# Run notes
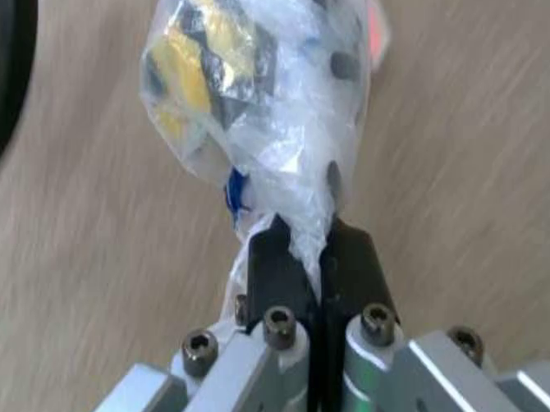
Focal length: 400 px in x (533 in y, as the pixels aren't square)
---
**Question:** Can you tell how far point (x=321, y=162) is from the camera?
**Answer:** About 0.118 m

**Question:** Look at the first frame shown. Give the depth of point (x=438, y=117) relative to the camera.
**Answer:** About 0.291 m

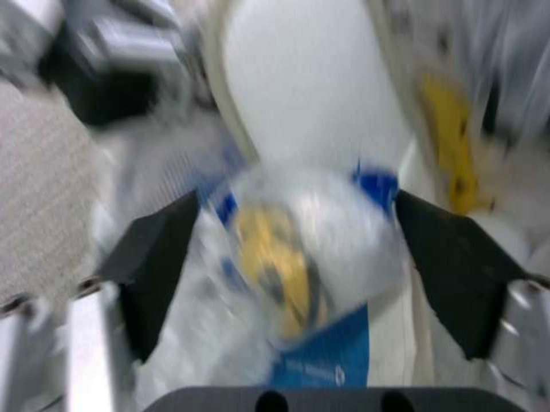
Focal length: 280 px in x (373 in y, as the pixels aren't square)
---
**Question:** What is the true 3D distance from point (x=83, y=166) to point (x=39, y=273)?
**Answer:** About 0.249 m

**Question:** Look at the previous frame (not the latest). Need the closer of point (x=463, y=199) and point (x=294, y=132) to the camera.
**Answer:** Point (x=294, y=132)

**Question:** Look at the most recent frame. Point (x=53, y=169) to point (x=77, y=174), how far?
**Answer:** About 0.102 m

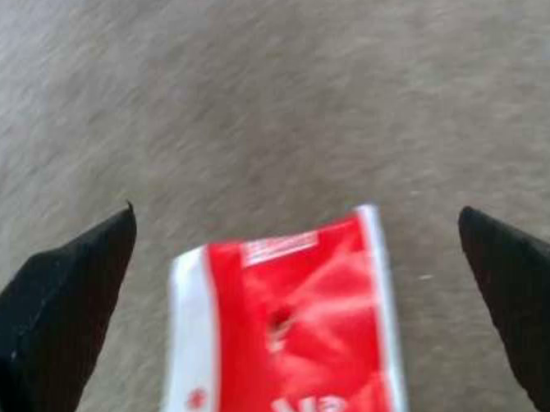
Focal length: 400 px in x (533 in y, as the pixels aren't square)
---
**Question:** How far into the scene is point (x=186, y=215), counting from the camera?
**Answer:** About 0.254 m

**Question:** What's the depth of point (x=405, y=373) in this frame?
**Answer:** About 0.200 m

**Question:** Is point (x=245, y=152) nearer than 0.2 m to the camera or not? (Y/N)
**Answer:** N

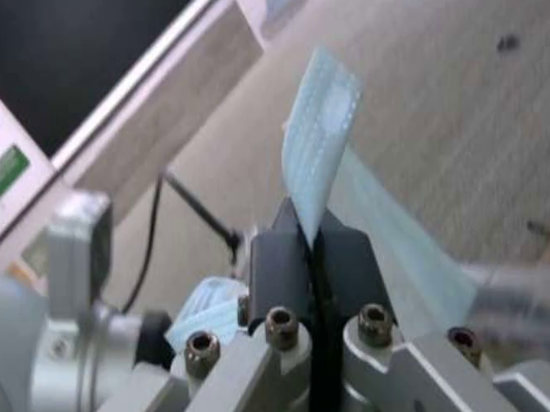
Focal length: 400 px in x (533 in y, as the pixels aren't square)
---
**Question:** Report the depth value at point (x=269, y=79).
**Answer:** About 2.144 m

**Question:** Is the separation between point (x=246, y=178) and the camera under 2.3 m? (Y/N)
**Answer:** Y

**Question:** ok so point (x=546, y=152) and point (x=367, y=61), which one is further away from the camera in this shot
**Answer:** Point (x=367, y=61)

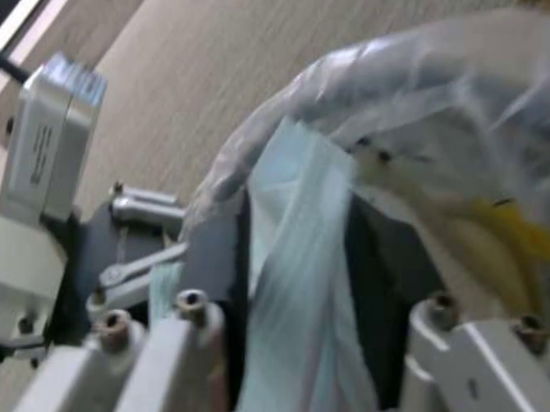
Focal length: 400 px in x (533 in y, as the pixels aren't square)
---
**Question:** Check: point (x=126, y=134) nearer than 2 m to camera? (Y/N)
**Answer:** Y

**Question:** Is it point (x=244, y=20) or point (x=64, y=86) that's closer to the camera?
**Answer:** Point (x=64, y=86)

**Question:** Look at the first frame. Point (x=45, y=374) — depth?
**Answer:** About 0.329 m

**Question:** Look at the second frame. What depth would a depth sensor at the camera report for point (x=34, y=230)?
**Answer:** About 0.773 m

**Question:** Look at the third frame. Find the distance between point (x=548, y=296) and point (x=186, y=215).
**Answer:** About 0.203 m

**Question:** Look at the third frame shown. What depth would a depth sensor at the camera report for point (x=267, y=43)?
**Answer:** About 0.284 m

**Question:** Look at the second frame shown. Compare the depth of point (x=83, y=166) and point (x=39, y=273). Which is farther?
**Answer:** Point (x=83, y=166)

